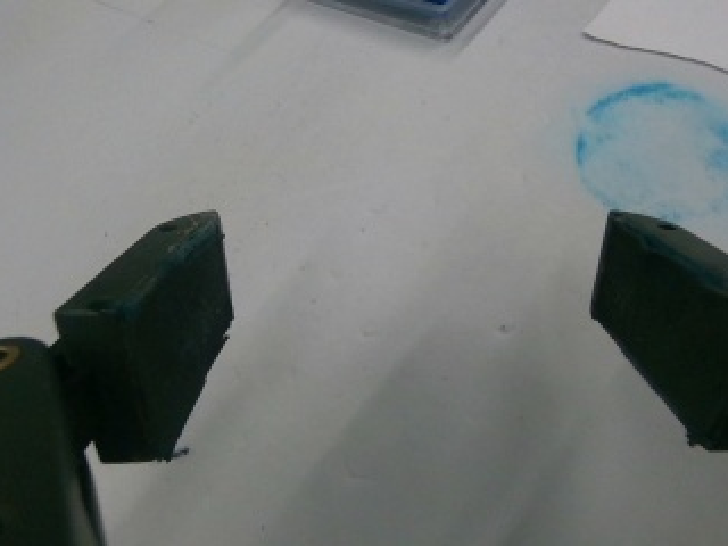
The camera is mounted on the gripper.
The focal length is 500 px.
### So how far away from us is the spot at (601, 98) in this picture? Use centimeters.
15 centimeters.

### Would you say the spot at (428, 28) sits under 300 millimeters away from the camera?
Yes.

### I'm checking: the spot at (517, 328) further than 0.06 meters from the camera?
Yes.

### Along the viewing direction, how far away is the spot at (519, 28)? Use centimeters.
17 centimeters.

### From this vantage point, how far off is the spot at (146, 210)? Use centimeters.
18 centimeters.

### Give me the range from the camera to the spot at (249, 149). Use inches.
7 inches.

